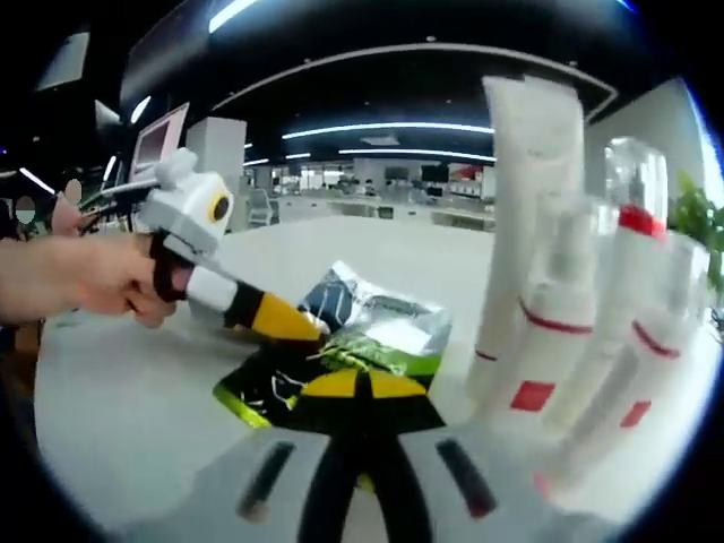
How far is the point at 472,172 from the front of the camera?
173.53 inches

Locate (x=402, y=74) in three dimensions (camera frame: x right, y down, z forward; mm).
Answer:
(585, -2774, 2499)

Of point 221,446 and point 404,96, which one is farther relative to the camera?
point 404,96

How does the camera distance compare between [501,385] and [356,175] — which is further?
[356,175]

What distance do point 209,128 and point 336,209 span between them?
338.6cm

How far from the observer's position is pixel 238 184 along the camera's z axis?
378.3cm

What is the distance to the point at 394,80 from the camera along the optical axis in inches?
106.73

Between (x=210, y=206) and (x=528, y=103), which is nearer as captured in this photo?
(x=528, y=103)

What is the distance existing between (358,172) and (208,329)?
5.206 m

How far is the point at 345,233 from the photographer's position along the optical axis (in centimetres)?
66.2

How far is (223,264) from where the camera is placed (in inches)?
14.28

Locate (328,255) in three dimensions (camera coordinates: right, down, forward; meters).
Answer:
(-0.060, -0.026, 0.436)

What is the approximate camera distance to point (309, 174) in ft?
16.354

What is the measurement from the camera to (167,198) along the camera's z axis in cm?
12.6

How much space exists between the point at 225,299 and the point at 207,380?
0.061m

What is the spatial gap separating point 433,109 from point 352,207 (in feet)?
8.534

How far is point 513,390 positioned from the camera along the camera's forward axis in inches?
2.48

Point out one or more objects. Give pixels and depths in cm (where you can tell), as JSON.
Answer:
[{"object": "pouch", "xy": [378, 334], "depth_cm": 15.1}, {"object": "table", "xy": [123, 396]}, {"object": "clear cap", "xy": [632, 186]}]
